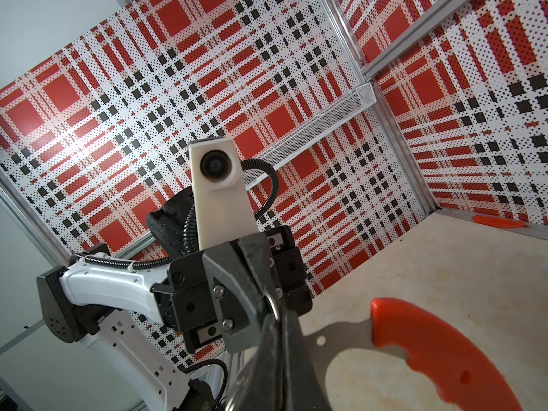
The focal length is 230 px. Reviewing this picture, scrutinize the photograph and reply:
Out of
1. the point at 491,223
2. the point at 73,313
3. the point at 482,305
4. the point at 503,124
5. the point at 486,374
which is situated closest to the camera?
the point at 486,374

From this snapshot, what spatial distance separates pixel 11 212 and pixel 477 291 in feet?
3.784

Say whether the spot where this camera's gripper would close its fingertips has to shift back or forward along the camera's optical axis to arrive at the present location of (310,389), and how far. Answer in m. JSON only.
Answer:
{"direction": "back", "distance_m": 0.036}

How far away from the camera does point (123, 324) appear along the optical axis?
1.336 ft

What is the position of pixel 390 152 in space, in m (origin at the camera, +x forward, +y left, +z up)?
(0.745, -0.386, 0.164)

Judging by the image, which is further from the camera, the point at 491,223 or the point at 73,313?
the point at 491,223

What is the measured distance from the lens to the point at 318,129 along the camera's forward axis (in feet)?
2.206

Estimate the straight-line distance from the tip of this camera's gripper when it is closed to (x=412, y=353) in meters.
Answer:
0.066

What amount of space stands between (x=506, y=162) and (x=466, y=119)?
0.388 feet

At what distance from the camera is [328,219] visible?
760 millimetres

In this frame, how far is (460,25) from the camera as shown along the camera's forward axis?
405 millimetres

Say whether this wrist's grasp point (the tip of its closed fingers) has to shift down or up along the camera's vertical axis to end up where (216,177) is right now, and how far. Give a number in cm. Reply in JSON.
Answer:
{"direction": "up", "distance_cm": 6.8}

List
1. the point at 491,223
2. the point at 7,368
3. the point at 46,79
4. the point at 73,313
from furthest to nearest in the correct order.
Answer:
the point at 7,368
the point at 46,79
the point at 491,223
the point at 73,313

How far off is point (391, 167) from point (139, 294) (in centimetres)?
75.6

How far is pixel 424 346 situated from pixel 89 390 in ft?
3.662

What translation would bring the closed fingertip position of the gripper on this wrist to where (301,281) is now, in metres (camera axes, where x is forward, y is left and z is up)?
(0.103, -0.022, -0.012)

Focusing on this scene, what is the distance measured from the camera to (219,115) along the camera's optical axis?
69.3 centimetres

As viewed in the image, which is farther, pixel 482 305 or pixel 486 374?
pixel 482 305

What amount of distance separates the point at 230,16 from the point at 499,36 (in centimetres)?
63.1

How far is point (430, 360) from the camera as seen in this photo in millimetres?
107

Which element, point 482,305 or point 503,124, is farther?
point 503,124

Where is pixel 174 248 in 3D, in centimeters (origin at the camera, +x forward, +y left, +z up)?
(26.0, 11.0, -4.4)

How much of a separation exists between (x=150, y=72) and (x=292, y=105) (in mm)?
418

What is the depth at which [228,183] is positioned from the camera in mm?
172

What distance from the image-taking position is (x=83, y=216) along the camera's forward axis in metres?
0.704

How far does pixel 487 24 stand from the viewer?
0.369 meters

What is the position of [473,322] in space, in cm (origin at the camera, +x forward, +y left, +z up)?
(38.8, -34.2, -18.8)
